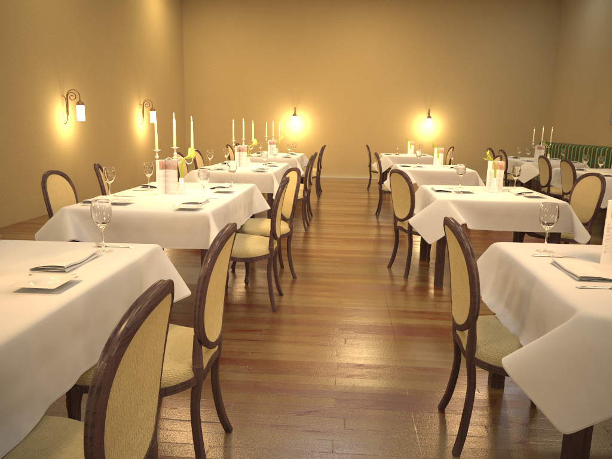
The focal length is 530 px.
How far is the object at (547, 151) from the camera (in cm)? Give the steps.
Edges: (550, 141), (547, 157)
True size: about 32.2 cm
Apparent size = sqrt((550 - 547)^2 + (157 - 141)^2) = 16 px
Distance = focal length * true size / apparent size = 530 * 32.2 / 16 = 1066.6 cm
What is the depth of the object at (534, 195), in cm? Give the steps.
Edges: (522, 195), (544, 195)
True size: about 18.3 cm
Apparent size = 544 - 522 = 22 px
Distance = focal length * true size / apparent size = 530 * 18.3 / 22 = 440.9 cm
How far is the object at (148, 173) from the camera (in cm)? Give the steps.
Edges: (149, 161), (149, 189)
True size: about 23.5 cm
Apparent size = 189 - 161 = 28 px
Distance = focal length * true size / apparent size = 530 * 23.5 / 28 = 444.8 cm
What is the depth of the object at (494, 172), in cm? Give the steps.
Edges: (487, 149), (491, 185)
True size: about 32.2 cm
Apparent size = sqrt((491 - 487)^2 + (185 - 149)^2) = 36 px
Distance = focal length * true size / apparent size = 530 * 32.2 / 36 = 474.1 cm
